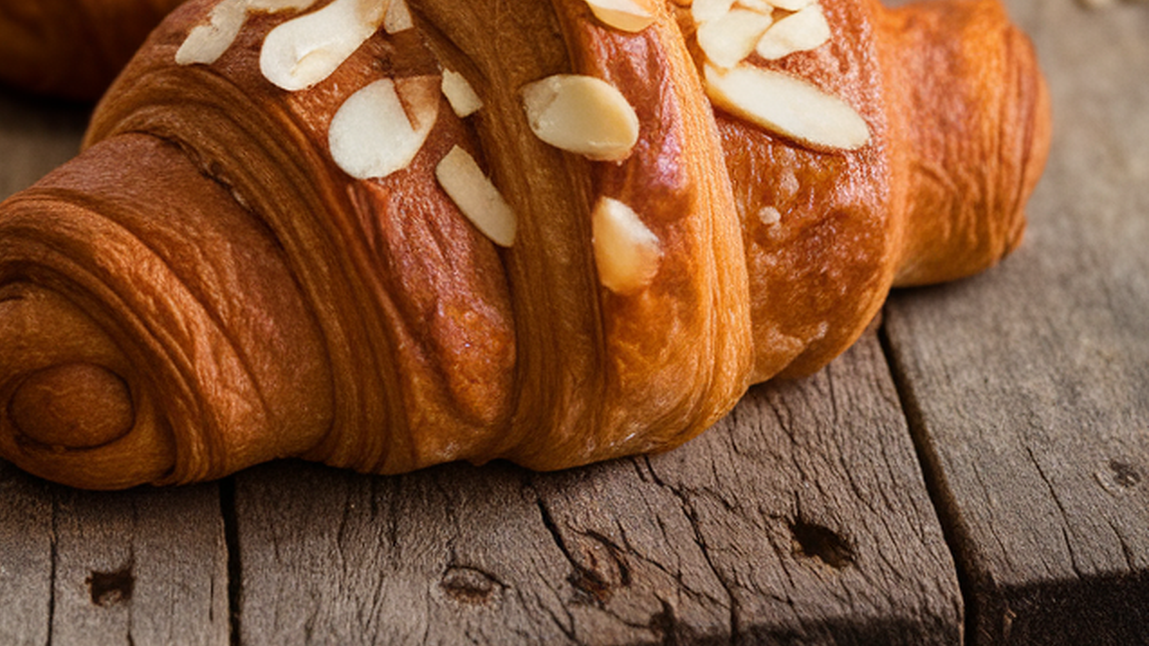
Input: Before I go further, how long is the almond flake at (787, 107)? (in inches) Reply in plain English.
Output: The longest visible dimension of the almond flake at (787, 107) is 0.9 inches.
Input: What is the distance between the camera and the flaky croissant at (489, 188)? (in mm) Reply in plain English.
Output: From the lens, the flaky croissant at (489, 188) is about 436 millimeters away.
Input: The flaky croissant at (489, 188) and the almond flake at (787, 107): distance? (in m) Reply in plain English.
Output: The flaky croissant at (489, 188) and the almond flake at (787, 107) sit about 0.041 meters from each other.
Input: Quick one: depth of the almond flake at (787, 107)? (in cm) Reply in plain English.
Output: Seen from the camera, the almond flake at (787, 107) lies at a depth of 44.8 centimeters.
